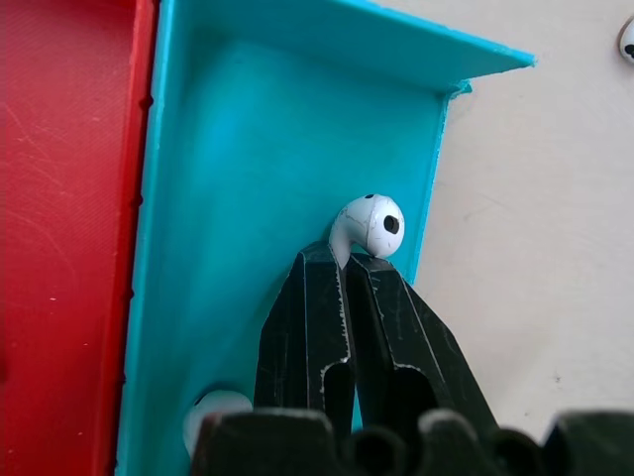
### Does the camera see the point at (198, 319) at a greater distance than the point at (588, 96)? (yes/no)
no

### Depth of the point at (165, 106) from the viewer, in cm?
6.6 centimetres

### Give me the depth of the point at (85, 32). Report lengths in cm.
8.7 centimetres

